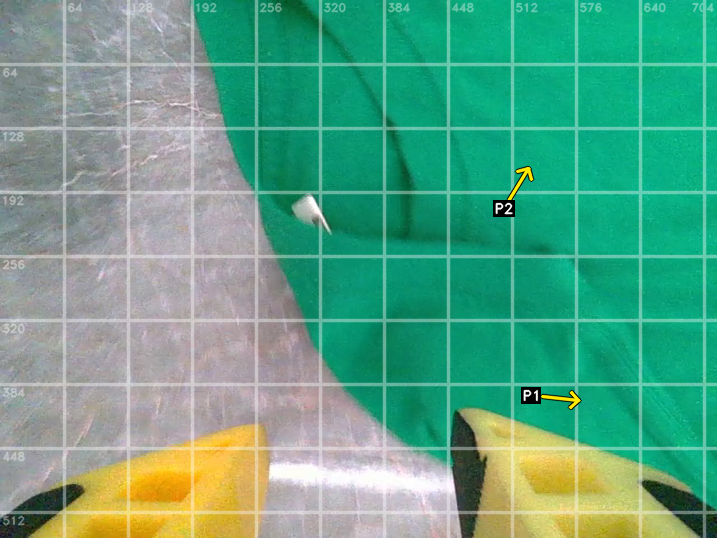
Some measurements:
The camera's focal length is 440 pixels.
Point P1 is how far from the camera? around 170 mm
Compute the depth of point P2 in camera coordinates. around 159 mm
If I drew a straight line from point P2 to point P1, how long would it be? around 91 mm
